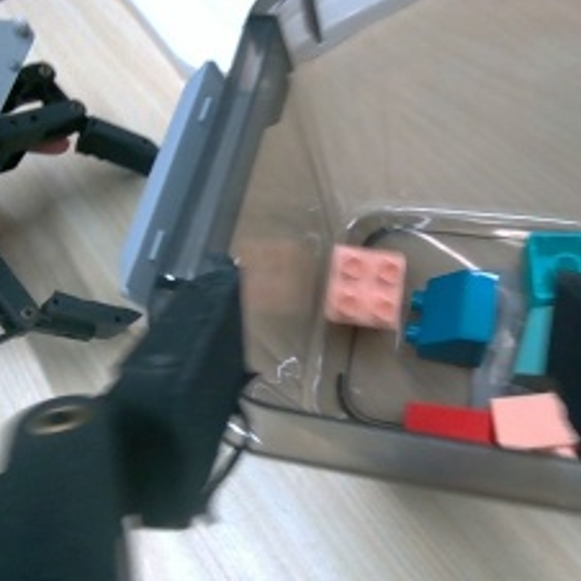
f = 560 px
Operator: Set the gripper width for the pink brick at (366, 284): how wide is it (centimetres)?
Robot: approximately 3.5 centimetres
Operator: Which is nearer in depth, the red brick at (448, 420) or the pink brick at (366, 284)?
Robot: the red brick
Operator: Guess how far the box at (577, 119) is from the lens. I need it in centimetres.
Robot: approximately 23.5 centimetres
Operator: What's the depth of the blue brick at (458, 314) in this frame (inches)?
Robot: approximately 8.9 inches
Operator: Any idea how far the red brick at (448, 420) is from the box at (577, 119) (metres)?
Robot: approximately 0.136 metres
